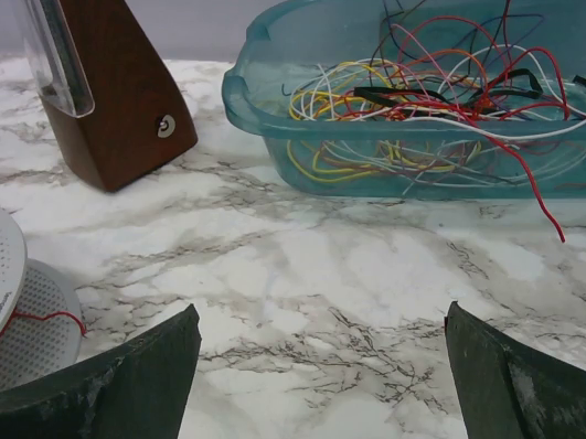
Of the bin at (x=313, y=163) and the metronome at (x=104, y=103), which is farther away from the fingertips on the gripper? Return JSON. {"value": "metronome"}
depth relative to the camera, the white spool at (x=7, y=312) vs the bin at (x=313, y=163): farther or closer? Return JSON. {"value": "closer"}
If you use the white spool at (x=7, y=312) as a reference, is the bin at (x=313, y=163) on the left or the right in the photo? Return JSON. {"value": "right"}
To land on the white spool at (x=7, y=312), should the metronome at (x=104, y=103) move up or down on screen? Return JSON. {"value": "down"}
